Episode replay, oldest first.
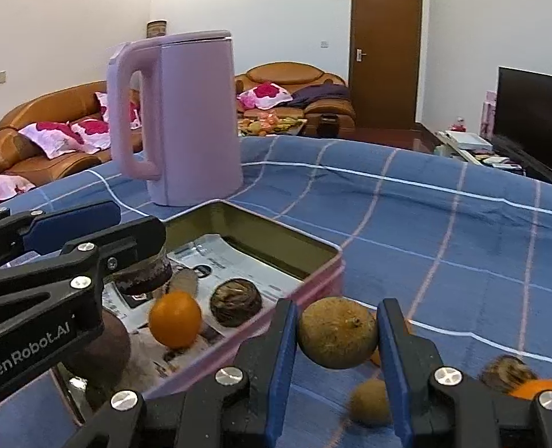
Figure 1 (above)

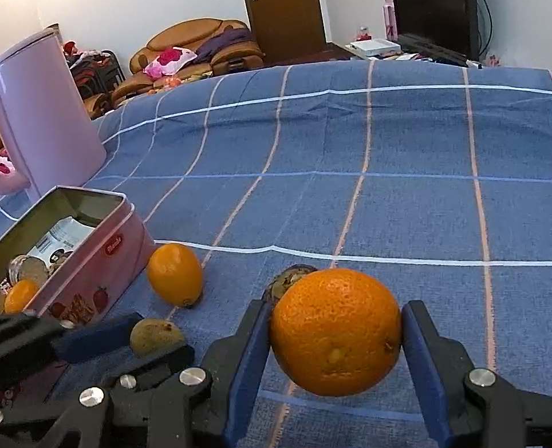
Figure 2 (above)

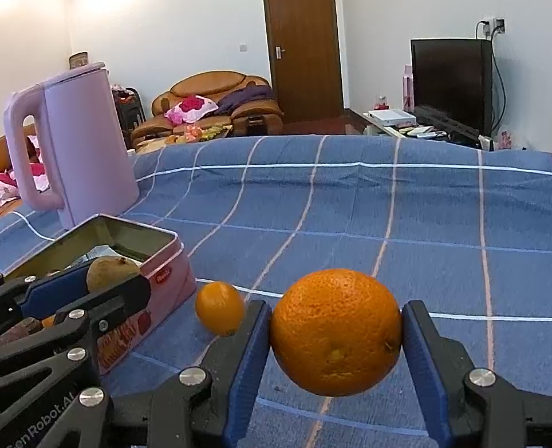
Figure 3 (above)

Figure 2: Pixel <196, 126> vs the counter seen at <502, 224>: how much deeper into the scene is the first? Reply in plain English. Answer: Taking the counter seen at <502, 224> as the reference, pixel <196, 126> is farther away by 19.0 cm.
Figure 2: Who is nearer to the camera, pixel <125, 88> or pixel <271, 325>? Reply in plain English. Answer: Of the two, pixel <125, 88> and pixel <271, 325>, the one nearest the camera is pixel <271, 325>.
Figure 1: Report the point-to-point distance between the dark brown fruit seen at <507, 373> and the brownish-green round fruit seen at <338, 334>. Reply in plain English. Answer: The real-world distance between the dark brown fruit seen at <507, 373> and the brownish-green round fruit seen at <338, 334> is approximately 13.1 cm.
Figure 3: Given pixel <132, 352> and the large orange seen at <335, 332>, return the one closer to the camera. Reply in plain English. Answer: Comparing pixel <132, 352> and the large orange seen at <335, 332>, the smaller distance from the camera belongs to the large orange seen at <335, 332>.
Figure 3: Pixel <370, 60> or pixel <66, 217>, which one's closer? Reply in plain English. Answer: Of pixel <66, 217> and pixel <370, 60>, the camera is closer to pixel <66, 217>.
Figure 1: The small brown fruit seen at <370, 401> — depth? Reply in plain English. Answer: The small brown fruit seen at <370, 401> lies at roughly 15.9 cm from the camera.
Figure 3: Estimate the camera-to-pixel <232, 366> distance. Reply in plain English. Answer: Pixel <232, 366> has a depth from the camera of 8.5 cm.
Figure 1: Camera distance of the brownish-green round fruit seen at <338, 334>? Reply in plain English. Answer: The brownish-green round fruit seen at <338, 334> appears at a camera distance of 10.4 cm.
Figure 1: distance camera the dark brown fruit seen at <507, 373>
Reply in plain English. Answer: Seen from the camera, the dark brown fruit seen at <507, 373> lies at a depth of 15.5 cm.
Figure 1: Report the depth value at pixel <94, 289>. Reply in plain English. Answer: Pixel <94, 289> sits 9.9 cm from the camera.
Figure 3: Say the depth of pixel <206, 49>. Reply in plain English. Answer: Measured from the camera, pixel <206, 49> is 382.9 cm away.
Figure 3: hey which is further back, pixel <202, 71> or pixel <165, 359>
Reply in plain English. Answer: Between pixel <165, 359> and pixel <202, 71>, the one that lies farther from the camera is pixel <202, 71>.
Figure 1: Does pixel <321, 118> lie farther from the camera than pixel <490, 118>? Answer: Yes.
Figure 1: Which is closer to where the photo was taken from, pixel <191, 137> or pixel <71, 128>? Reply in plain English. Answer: Pixel <191, 137> and pixel <71, 128> differ in depth, and the closer of them is pixel <191, 137>.
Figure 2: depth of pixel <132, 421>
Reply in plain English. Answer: Seen from the camera, pixel <132, 421> lies at a depth of 6.8 cm.
